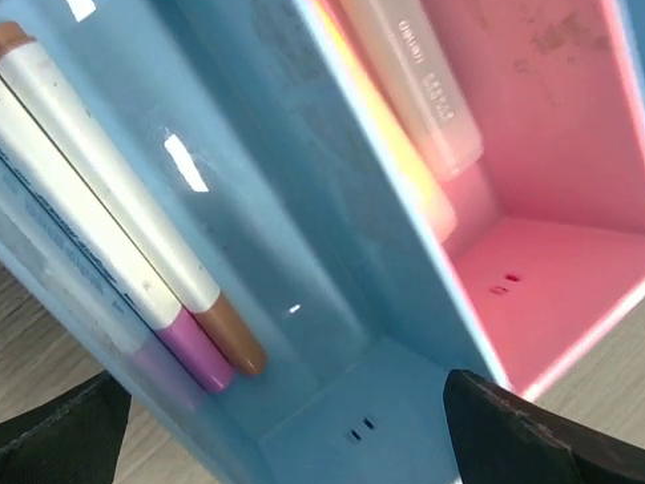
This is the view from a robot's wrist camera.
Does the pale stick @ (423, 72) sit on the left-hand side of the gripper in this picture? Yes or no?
no
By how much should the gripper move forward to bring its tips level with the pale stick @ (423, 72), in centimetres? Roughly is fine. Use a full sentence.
The axial distance from the jaws to the pale stick @ (423, 72) is 9 centimetres.
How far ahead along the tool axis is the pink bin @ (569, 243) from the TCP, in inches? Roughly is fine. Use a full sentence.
Looking down the gripper's axis, the fingertips are behind the pink bin @ (569, 243) by 2 inches.
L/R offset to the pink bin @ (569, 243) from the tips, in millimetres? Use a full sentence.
The side-to-side move that centers the gripper on the pink bin @ (569, 243) is 97 millimetres right.
